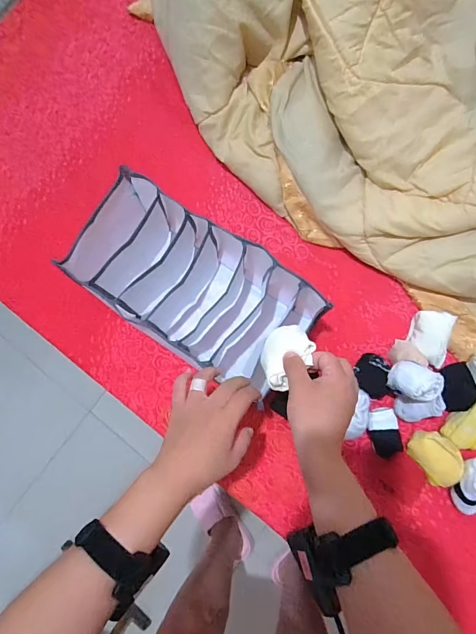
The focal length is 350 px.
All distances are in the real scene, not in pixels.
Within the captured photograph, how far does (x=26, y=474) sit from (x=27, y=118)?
3.960ft

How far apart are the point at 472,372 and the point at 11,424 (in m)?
1.452

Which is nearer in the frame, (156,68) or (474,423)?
(474,423)

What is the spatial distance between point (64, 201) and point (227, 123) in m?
0.322

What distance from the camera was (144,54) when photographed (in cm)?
68.0

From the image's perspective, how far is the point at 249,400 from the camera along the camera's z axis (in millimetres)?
408

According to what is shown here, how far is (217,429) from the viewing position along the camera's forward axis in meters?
0.371

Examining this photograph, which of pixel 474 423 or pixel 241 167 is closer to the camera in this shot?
pixel 474 423

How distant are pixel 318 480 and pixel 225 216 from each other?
1.484ft

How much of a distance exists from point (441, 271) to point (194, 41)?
518 mm

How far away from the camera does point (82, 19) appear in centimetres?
69.4

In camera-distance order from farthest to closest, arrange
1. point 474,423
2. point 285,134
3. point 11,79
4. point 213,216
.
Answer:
1. point 11,79
2. point 213,216
3. point 285,134
4. point 474,423

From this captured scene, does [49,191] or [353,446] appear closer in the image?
[353,446]

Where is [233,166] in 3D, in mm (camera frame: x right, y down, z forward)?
(-8, -260, 606)

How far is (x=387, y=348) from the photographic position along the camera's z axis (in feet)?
1.874

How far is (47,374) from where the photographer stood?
1.315m

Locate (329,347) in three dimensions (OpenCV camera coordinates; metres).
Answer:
(0.150, 0.050, 0.579)

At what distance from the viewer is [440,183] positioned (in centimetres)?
54.7

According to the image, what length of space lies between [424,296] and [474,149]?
0.754 feet

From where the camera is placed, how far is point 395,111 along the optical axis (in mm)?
522

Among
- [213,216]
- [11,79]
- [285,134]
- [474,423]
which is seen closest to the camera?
[474,423]

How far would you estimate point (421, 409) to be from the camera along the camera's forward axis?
20.18 inches

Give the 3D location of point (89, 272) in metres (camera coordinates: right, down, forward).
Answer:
(-0.214, -0.064, 0.510)
